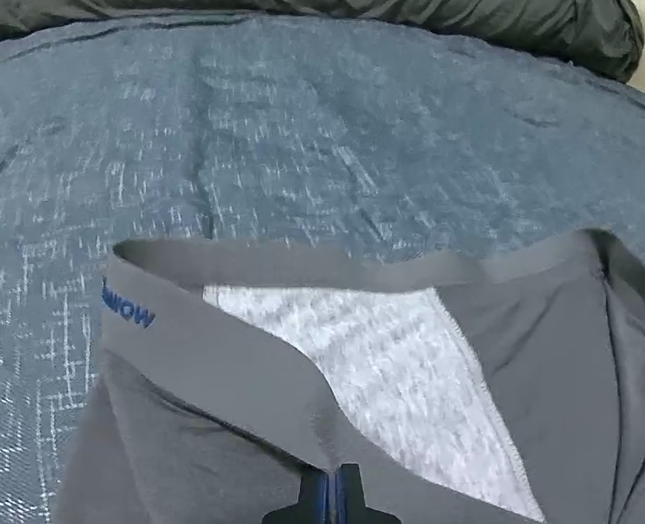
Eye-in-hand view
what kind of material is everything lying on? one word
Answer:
fabric
Estimate the distance from the camera to the grey underwear @ (x=199, y=442). I need it in mm. Answer in JSON.
Answer:
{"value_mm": 113}
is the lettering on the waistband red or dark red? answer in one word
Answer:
blue
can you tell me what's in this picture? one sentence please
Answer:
a black gripper is holding the waistband of a pair of grey underwear with a whitish inner panel, laid over a blue patterned cloth with a dark green rolled or padded thing behind it.
